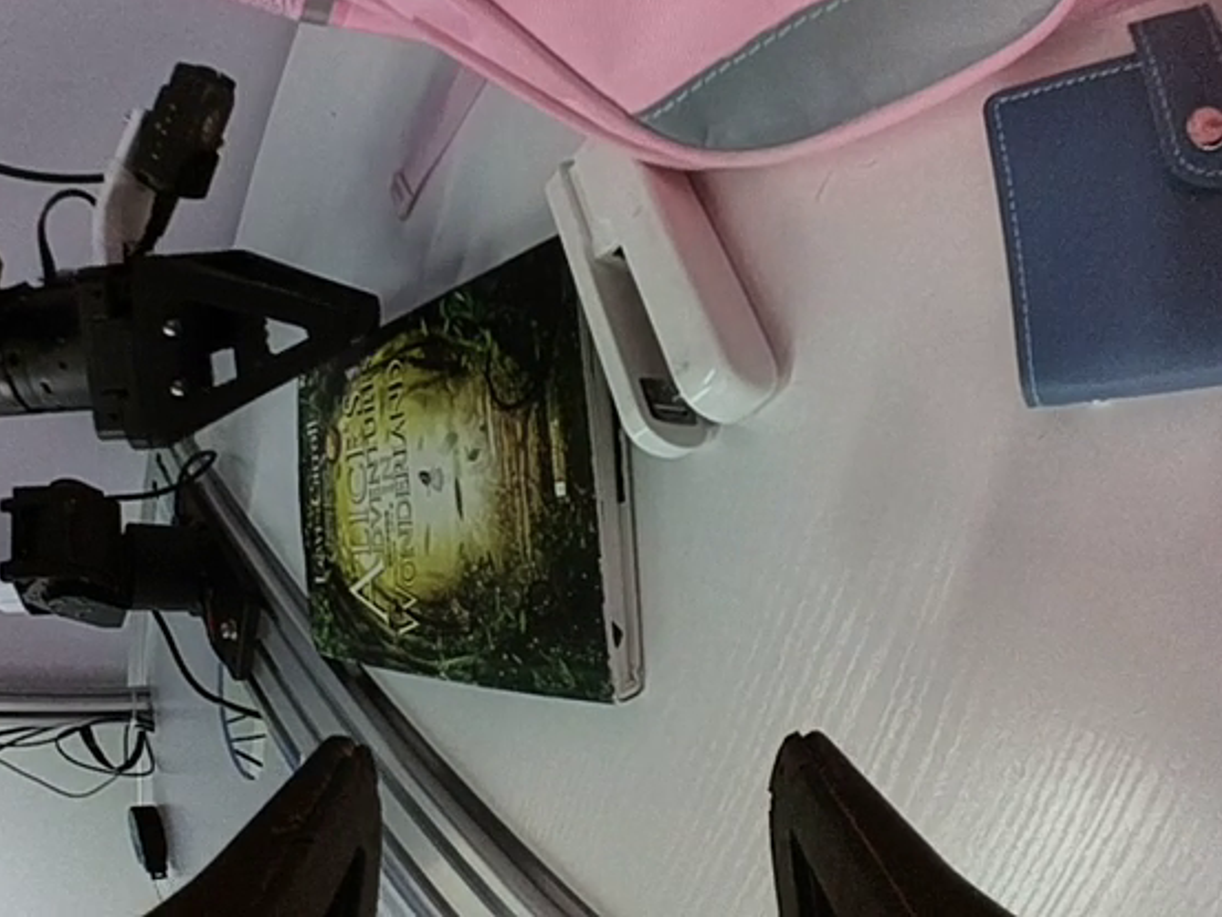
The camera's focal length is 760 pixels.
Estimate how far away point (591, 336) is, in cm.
24.2
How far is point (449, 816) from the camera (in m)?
0.277
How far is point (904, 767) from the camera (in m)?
0.160
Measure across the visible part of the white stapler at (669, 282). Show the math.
Physical size ≈ 4.4 cm
Opposite edges: (589, 320), (726, 257)
Apparent size = √((726 - 589)² + (320 - 257)²) = 151 px
